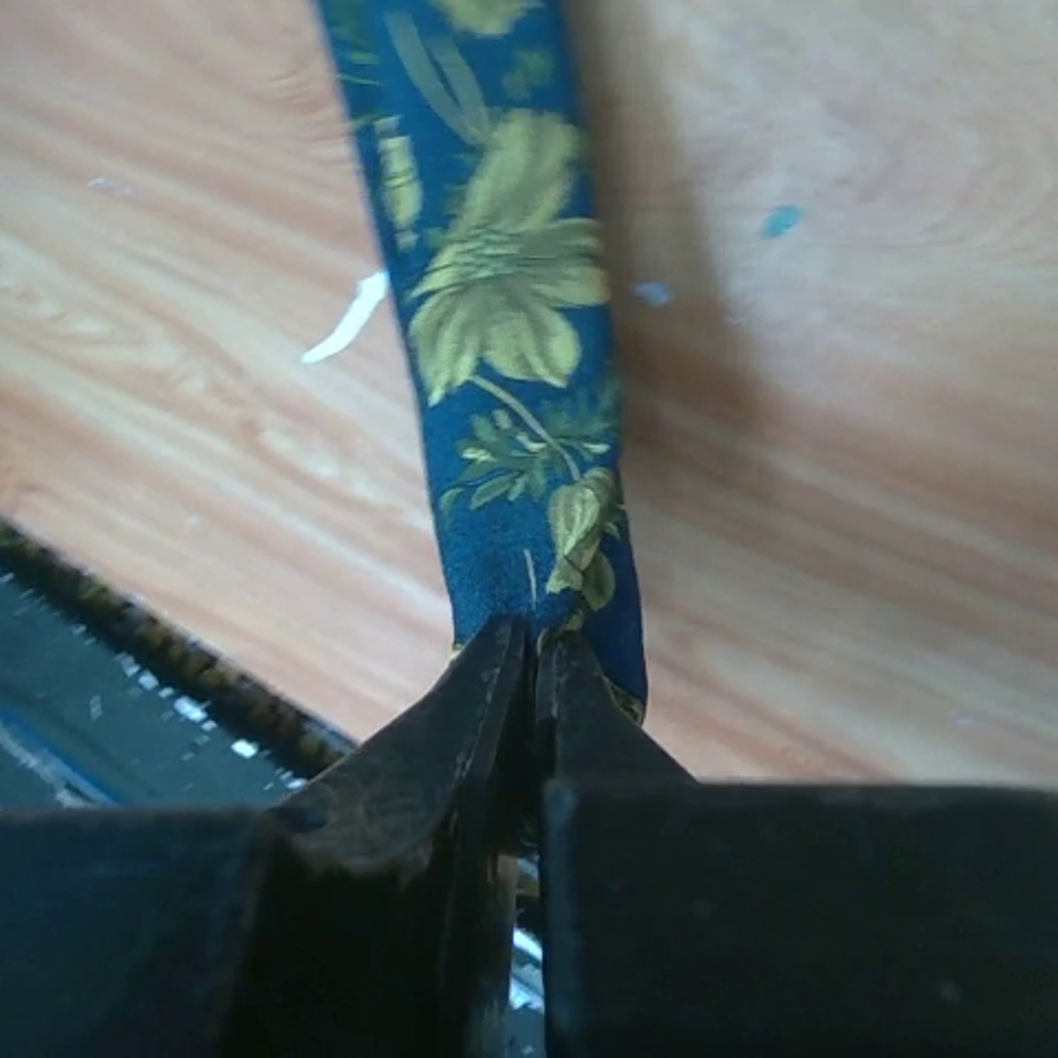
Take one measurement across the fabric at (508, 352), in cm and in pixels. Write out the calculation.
Real span ~ 3.4 cm
Endpoints: (414, 373), (610, 330)
Span in pixels = sqrt((610 - 414)**2 + (373 - 330)**2) = 201 px
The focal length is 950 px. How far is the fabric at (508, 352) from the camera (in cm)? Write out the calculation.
Depth = focal length * real span / span in pixels = 950 * 3.4 / 201 = 16.1 cm
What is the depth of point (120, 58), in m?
0.209
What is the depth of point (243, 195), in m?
0.204
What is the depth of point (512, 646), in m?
0.127
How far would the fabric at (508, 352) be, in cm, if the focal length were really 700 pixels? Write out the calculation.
Depth = focal length * real span / span in pixels = 700 * 3.4 / 201 = 11.8 cm
